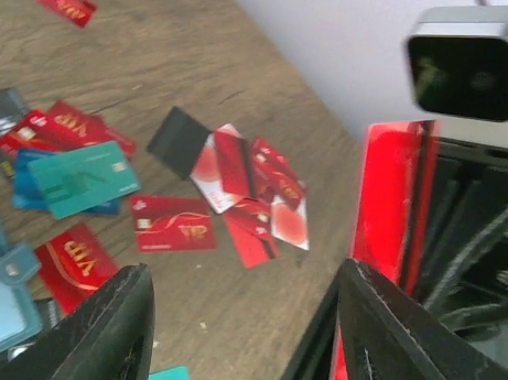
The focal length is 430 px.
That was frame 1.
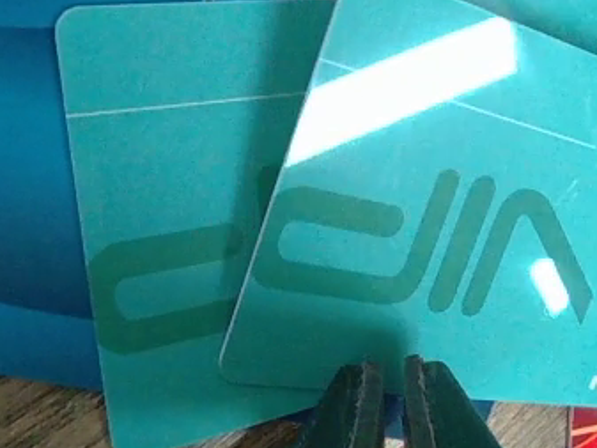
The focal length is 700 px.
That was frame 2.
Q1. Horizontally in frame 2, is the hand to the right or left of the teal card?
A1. Left

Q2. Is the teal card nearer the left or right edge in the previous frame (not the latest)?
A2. Left

